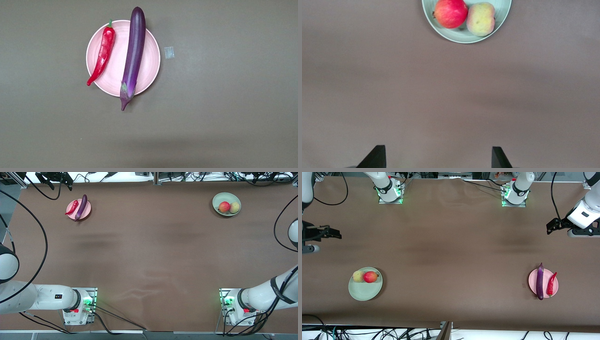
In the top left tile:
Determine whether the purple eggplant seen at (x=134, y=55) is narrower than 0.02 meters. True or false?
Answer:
false
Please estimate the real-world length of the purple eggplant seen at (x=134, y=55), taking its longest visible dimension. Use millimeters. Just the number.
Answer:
236
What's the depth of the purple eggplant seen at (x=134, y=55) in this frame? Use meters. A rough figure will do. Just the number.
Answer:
0.49
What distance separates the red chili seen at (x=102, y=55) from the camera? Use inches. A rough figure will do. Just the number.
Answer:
21
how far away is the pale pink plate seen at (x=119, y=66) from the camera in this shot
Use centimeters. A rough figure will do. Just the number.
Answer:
55
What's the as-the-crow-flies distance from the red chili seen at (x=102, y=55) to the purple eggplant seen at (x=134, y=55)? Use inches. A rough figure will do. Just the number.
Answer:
4
